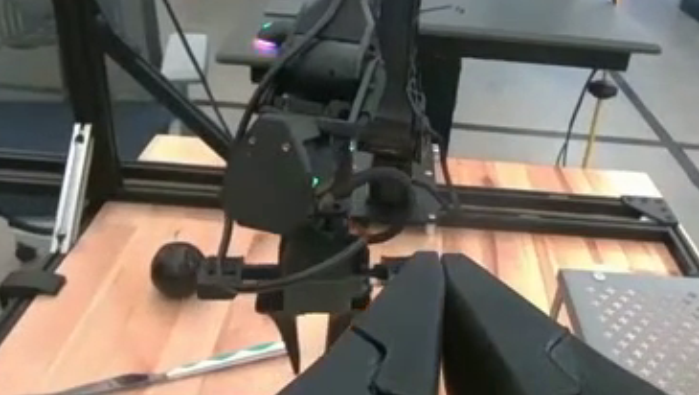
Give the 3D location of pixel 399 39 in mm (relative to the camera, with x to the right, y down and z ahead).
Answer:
(55, -172, 668)

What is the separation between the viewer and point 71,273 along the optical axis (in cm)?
69.8

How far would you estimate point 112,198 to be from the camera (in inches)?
32.15

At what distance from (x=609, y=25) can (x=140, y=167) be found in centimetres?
86.0

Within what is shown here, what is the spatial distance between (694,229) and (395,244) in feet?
6.77

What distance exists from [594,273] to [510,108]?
2.90m

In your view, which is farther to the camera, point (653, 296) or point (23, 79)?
point (23, 79)

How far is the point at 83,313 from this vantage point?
0.65 m

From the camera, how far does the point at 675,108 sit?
132.26 inches

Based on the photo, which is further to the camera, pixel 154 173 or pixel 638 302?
pixel 154 173

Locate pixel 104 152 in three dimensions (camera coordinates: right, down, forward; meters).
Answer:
(-0.299, -0.056, 0.783)

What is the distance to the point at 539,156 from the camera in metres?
2.81

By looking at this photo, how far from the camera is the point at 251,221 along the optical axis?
411mm

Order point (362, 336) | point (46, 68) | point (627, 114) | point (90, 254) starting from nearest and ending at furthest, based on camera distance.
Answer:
point (362, 336), point (90, 254), point (46, 68), point (627, 114)

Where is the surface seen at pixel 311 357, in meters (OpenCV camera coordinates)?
(-0.035, 0.152, 0.607)

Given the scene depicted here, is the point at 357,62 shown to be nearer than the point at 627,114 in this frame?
Yes

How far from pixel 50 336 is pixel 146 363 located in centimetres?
10.4

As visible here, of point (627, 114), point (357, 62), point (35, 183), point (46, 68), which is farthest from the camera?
point (627, 114)

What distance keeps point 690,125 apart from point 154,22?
2.78 metres

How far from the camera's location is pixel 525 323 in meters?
0.08

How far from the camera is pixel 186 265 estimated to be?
65.8cm

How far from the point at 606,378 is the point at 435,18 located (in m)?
1.08

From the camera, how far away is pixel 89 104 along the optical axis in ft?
2.44
